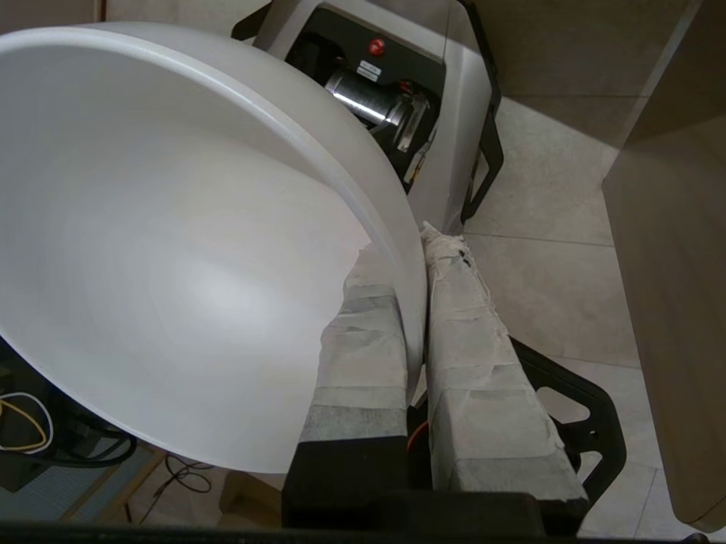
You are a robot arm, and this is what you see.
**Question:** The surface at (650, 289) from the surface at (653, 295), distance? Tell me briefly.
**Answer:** Roughly 2.0 centimeters in a straight line.

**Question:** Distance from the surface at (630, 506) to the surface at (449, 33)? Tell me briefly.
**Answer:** 147.2 centimeters or so.

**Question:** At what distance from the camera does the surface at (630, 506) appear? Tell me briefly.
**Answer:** It's 148.1 centimeters away.

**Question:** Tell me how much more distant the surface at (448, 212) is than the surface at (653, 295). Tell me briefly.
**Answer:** Depth difference is 39.8 centimeters.

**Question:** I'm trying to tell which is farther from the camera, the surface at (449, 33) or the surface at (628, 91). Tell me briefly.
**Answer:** That's the surface at (628, 91).

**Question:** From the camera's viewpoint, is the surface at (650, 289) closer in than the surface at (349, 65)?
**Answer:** Yes.

